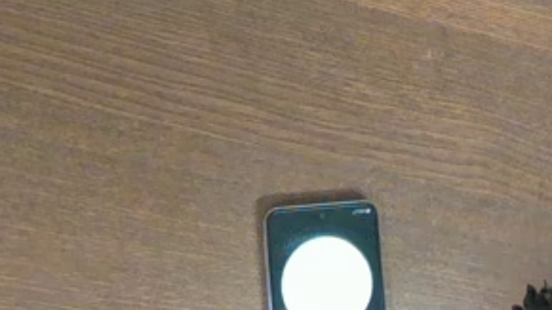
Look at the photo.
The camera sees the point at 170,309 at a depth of 14 in.
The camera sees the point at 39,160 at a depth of 14 in.
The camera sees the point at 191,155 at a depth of 15 in.
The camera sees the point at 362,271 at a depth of 15 in.
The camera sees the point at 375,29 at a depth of 16 in.
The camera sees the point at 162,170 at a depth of 14 in.
